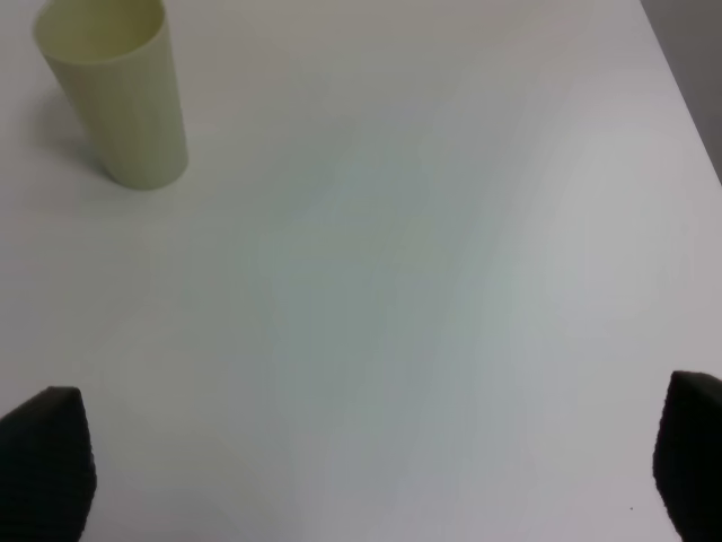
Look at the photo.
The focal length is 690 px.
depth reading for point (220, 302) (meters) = 0.41
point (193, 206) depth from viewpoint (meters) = 0.46
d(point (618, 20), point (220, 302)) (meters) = 0.45
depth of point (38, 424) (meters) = 0.10
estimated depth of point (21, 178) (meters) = 0.46
